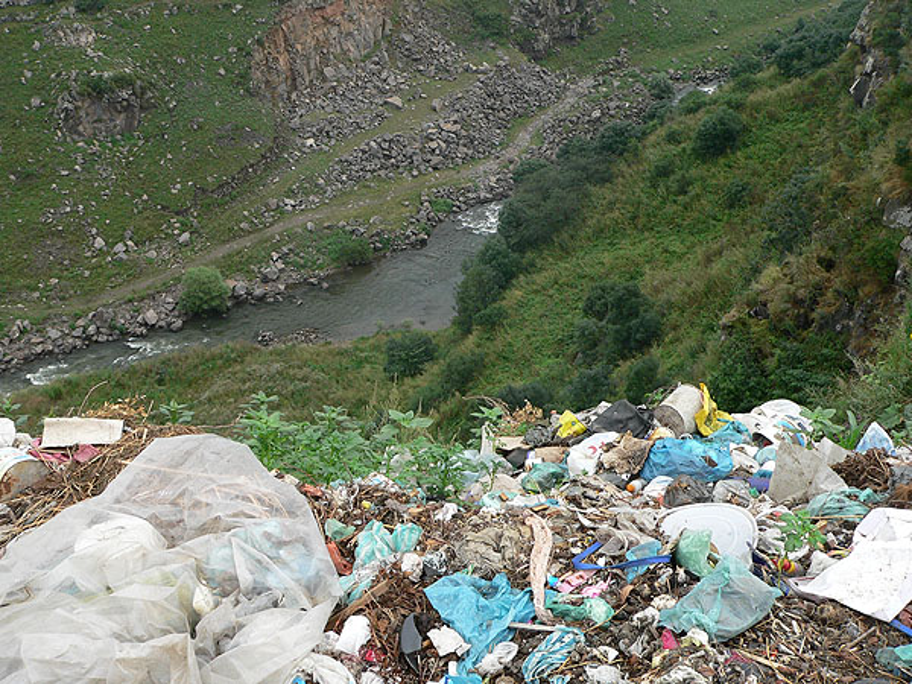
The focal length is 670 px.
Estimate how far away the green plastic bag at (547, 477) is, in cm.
520.3
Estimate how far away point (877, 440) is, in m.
4.867
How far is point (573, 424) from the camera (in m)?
6.332
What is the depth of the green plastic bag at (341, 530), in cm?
370.9
